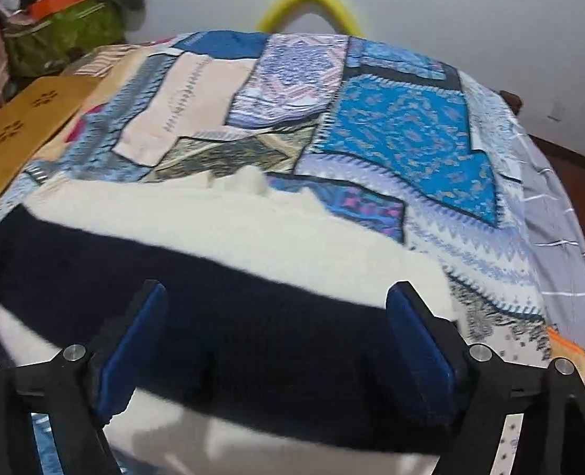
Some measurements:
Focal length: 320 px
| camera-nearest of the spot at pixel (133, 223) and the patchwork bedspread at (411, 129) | the spot at pixel (133, 223) |
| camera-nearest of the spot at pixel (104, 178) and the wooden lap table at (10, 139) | the spot at pixel (104, 178) |
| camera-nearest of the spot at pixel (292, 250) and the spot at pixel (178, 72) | the spot at pixel (292, 250) |
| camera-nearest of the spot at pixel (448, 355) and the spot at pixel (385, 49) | the spot at pixel (448, 355) |
